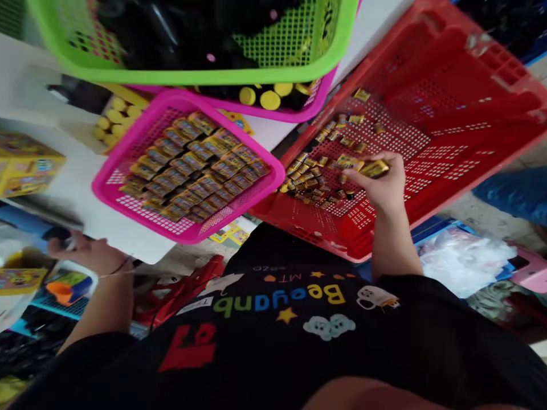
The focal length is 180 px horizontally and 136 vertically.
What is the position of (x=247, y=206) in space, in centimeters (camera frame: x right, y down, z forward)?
(-5.4, 0.3, 38.9)

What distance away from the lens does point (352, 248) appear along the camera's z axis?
55.4cm

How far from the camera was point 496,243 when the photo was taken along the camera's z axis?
0.95 m

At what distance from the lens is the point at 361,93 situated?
0.52 meters

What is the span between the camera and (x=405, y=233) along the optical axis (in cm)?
29.7

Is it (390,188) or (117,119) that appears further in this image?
(117,119)

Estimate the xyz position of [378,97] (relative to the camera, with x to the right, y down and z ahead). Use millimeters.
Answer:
(328, -444, 537)

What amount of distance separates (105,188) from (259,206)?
13.02 inches

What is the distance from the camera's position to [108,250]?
1.313 feet

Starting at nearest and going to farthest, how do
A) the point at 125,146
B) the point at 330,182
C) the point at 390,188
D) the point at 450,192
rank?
the point at 390,188
the point at 125,146
the point at 450,192
the point at 330,182

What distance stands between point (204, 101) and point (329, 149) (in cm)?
46.2

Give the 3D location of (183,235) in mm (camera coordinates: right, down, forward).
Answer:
(-221, 101, 474)

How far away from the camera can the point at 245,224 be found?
3.421ft

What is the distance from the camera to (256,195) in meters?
0.38

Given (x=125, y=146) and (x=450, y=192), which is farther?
(x=450, y=192)

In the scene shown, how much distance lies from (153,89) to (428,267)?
65.60 inches

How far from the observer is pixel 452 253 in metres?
1.06

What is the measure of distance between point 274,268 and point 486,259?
1.53 m

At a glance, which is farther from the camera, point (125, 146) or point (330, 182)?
point (330, 182)

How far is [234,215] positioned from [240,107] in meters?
0.26

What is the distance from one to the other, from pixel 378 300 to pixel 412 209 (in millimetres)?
388

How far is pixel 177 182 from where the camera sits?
0.41 meters

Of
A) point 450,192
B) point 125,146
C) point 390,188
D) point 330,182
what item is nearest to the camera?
point 390,188
